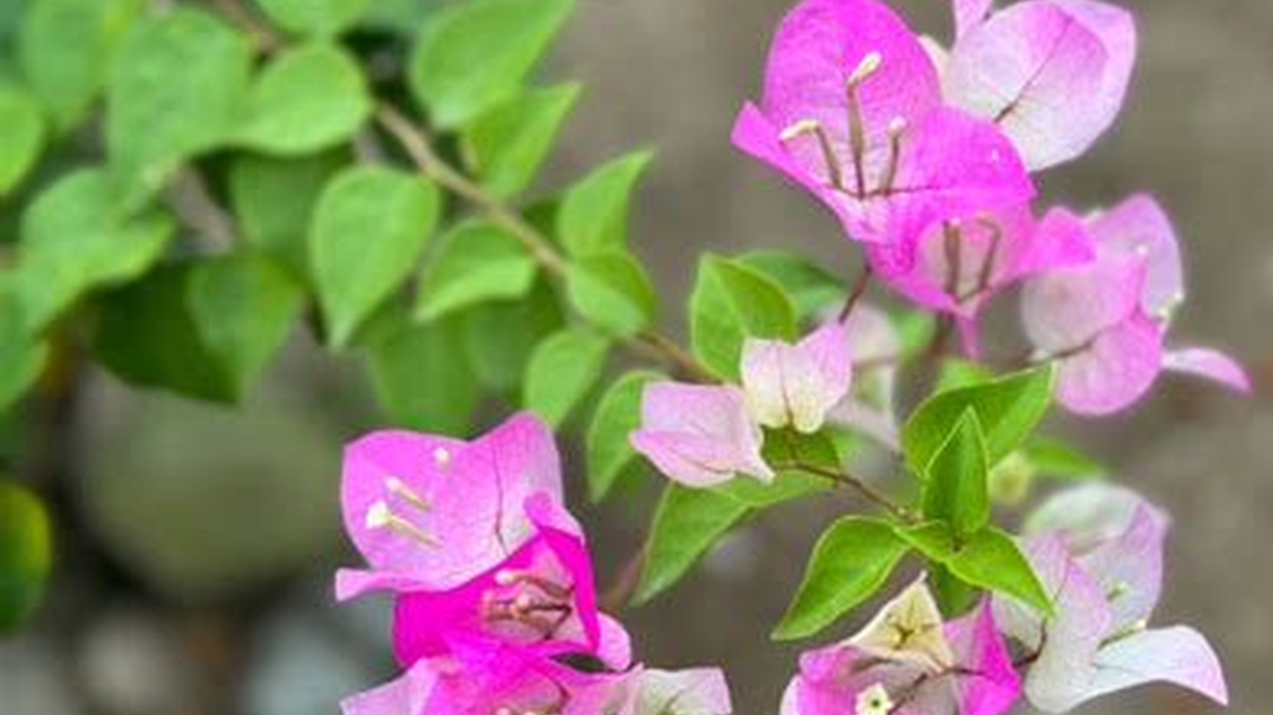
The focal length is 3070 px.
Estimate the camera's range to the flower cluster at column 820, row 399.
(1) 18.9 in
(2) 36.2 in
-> (1) 18.9 in
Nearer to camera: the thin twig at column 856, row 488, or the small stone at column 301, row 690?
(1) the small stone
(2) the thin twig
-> (2) the thin twig
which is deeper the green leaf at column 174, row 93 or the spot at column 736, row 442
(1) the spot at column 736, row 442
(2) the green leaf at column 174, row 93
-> (2) the green leaf at column 174, row 93
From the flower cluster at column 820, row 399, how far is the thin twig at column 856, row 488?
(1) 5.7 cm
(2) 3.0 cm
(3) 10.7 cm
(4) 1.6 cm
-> (4) 1.6 cm
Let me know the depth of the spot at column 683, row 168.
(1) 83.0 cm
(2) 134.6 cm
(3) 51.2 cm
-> (2) 134.6 cm
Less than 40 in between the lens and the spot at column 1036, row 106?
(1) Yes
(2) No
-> (1) Yes
